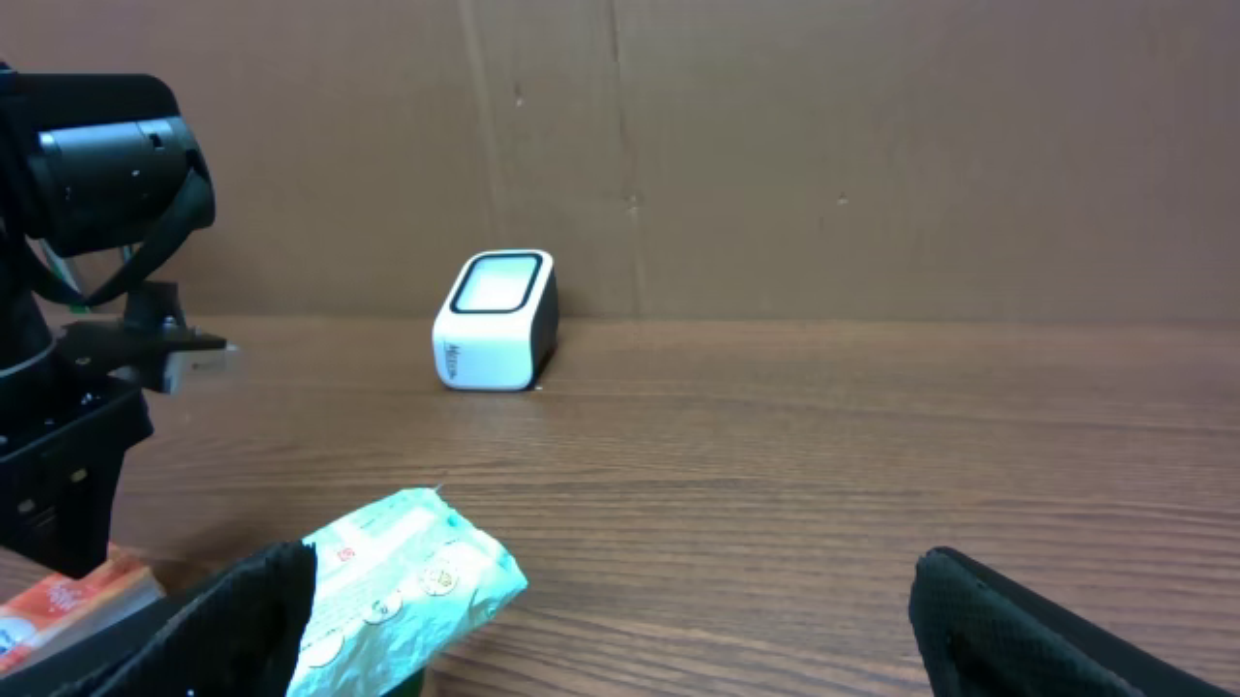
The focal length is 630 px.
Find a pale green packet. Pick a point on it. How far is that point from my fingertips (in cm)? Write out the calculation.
Where the fingertips would meet: at (613, 576), depth ≈ 9.5 cm
Pale green packet: at (419, 577), depth ≈ 21.8 cm
Ahead = object depth − fingertip depth = 21.8 − 9.5 = 12.3 cm
Right of the fingertips ≈ -6.8 cm
Down from the fingertips ≈ 4.6 cm
Straight-line distance = √(ahead² + right² + down²) = √(12.3² + (-6.8)² + 4.6²) = 14.8 cm
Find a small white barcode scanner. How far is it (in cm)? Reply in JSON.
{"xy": [496, 322], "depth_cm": 52.1}
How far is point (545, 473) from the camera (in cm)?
42.7
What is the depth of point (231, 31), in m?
0.638
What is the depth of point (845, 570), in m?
0.324
